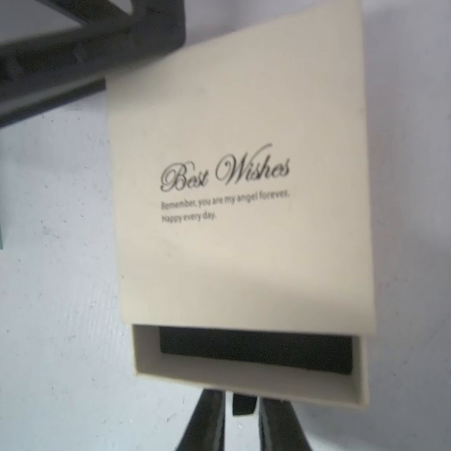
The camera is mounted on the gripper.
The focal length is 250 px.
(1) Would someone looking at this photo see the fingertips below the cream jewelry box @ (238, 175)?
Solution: Yes.
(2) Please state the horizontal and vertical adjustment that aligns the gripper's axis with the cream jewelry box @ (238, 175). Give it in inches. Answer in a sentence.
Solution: To center the cream jewelry box @ (238, 175) on the tool axis, the gripper moves 0.1 in right and 2.7 in up.
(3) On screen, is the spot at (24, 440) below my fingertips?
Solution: Yes.
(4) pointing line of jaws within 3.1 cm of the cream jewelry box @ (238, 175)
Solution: no
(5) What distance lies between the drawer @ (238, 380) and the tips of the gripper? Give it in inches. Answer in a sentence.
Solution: From the fingertips, the distance to the drawer @ (238, 380) comes to 0.6 in.
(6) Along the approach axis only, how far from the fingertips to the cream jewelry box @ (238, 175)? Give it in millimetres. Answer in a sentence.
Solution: Measured along the approach axis, the fingertips are short of the cream jewelry box @ (238, 175) by 11 mm.
